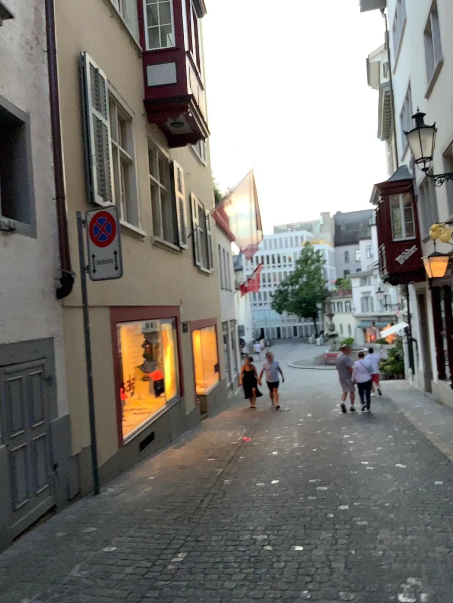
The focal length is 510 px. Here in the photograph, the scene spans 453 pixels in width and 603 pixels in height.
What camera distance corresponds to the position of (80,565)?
3602mm

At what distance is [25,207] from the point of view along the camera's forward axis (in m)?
4.45

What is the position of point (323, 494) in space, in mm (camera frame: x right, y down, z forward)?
(949, 1941, 4918)

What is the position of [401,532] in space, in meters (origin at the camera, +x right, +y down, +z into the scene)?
(1.36, 1.84, 3.91)

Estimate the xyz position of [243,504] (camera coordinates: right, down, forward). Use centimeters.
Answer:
(17, 199, 481)

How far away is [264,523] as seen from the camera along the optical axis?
427cm

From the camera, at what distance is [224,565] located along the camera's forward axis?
11.4 feet

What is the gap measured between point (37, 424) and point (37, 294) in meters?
1.20

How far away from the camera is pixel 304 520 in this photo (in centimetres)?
425

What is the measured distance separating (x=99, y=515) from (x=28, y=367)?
154 cm

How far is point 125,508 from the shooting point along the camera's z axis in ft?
16.1

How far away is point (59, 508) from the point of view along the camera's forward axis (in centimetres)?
498

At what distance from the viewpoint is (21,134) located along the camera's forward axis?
439 centimetres

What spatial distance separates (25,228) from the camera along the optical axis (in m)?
4.46
